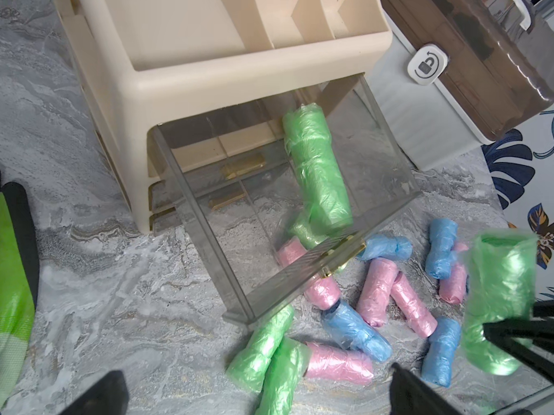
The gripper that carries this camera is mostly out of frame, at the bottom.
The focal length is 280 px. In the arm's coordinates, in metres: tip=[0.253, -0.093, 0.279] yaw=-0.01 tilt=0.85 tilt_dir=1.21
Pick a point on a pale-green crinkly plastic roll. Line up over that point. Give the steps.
Pale-green crinkly plastic roll: at (501, 258)
Going straight down, the gripper lands at: (180, 345)
Offset right in the picture: about 0.203 m
Offset up in the picture: about 0.063 m
Picture right, in the arm's axes = (cos(yaw), sin(yaw)) = (cos(-0.01), sin(-0.01)) = (1.000, -0.010)
Picture up, in the arm's axes = (-sin(yaw), cos(yaw)) = (0.010, 1.000)
Move = offset right * picture right + offset up * picture up = 0.203 * (1.000, -0.010) + 0.063 * (0.010, 1.000) = (0.204, 0.061) m
Target = tip + move = (0.253, -0.093) + (0.204, 0.061) = (0.457, -0.032) m
Length of the move = sqrt(0.204^2 + 0.061^2) = 0.213 m
Lined up before moving (within 0.02 m)? 0.213 >= 0.02, so no
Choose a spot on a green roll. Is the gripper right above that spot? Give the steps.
Green roll: at (287, 369)
Going straight down, the gripper lands at: (180, 345)
Offset right in the picture: about 0.126 m
Offset up in the picture: about -0.029 m
Picture right, in the arm's axes = (cos(yaw), sin(yaw)) = (cos(-0.01), sin(-0.01)) = (1.000, -0.010)
Picture up, in the arm's axes = (-sin(yaw), cos(yaw)) = (0.010, 1.000)
Move = offset right * picture right + offset up * picture up = 0.126 * (1.000, -0.010) + (-0.029) * (0.010, 1.000) = (0.126, -0.030) m
Target = tip + move = (0.253, -0.093) + (0.126, -0.030) = (0.379, -0.123) m
Length of the move = sqrt(0.126^2 + (-0.030)^2) = 0.130 m
Lined up (within 0.02 m)? 0.130 >= 0.02, so no
